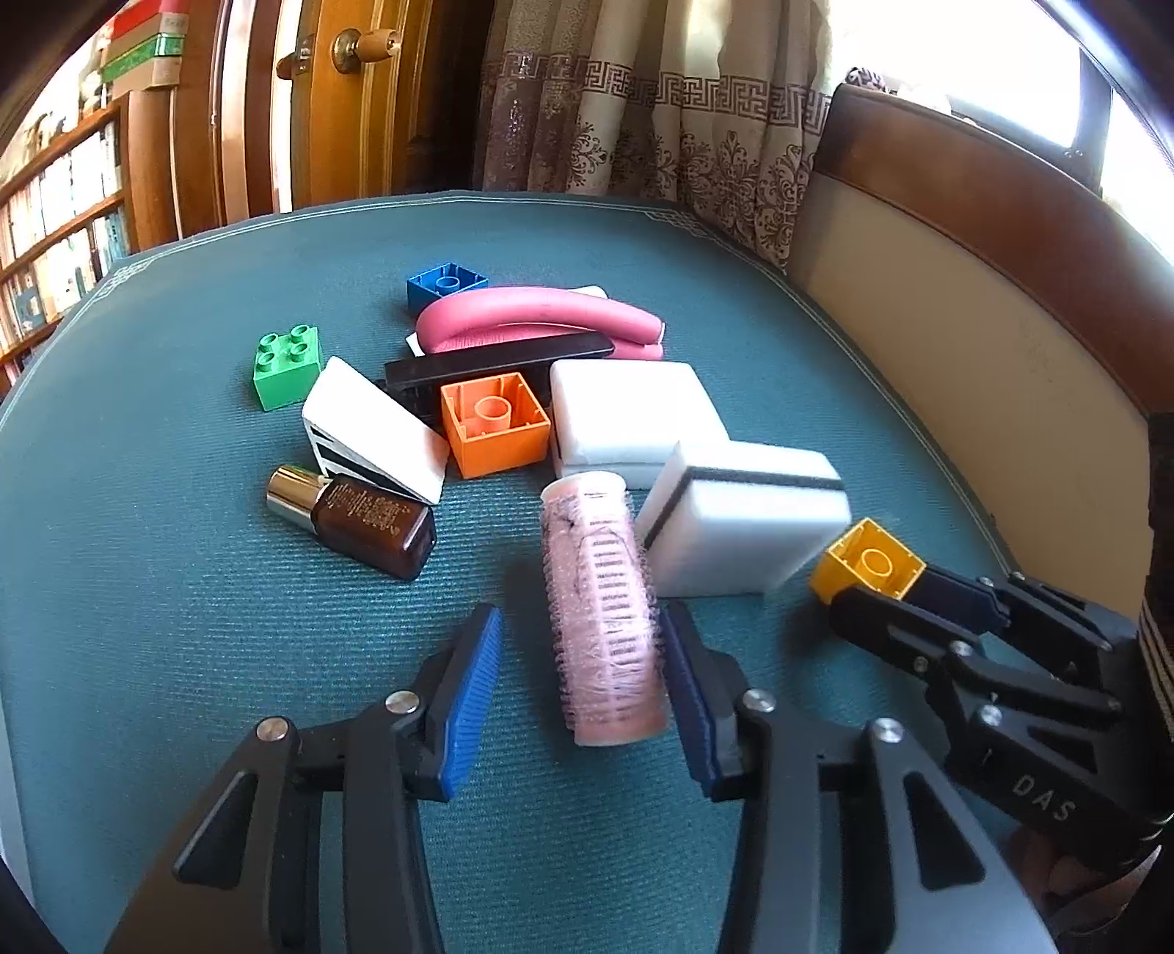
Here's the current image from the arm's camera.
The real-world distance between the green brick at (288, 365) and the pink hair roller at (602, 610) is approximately 16.4 cm.
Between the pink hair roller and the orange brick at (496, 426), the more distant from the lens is the orange brick.
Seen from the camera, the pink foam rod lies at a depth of 17.0 cm.
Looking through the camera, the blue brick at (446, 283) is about 21.4 cm away.
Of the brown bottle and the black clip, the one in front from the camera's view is the brown bottle.
